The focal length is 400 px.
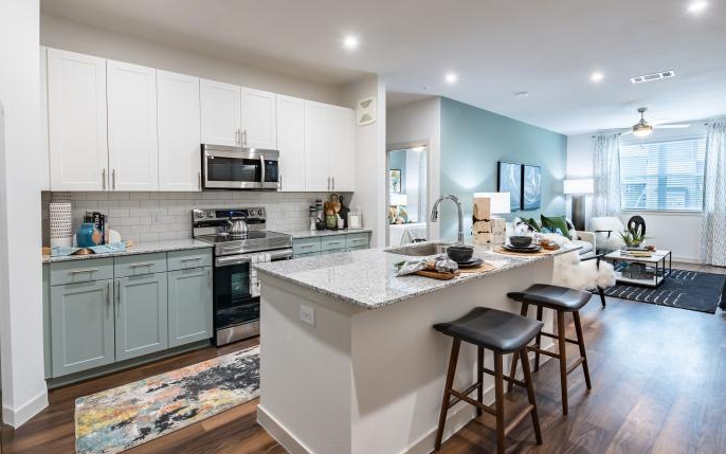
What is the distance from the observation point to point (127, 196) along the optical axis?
3625mm

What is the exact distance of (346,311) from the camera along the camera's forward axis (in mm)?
1662

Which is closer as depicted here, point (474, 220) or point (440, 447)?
point (440, 447)

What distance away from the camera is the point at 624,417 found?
228 cm

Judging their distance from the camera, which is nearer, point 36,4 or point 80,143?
point 36,4

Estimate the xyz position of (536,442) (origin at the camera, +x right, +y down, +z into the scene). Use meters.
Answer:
(0.92, 1.14, 2.06)

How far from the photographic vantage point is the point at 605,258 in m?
5.72

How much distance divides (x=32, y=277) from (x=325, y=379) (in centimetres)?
199

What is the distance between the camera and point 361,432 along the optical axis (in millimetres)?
1715

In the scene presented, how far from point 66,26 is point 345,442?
3783mm

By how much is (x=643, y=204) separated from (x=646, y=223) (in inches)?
16.0

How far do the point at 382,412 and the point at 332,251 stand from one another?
8.73ft

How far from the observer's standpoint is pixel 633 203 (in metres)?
7.94

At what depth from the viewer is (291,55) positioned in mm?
4025

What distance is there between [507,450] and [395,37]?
10.6 ft

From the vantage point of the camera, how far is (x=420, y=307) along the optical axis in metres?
1.96

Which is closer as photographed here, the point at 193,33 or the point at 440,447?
the point at 440,447

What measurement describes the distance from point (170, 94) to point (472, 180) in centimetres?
425

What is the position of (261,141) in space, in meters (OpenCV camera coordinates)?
(-1.02, -0.87, 4.14)

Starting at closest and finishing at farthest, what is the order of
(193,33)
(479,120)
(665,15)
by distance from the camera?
(665,15) → (193,33) → (479,120)

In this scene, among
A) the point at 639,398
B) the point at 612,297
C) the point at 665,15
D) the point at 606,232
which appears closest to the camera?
the point at 639,398

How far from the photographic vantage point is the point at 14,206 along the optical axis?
2402 millimetres

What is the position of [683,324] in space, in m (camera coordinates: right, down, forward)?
(3.23, 0.98, 3.86)
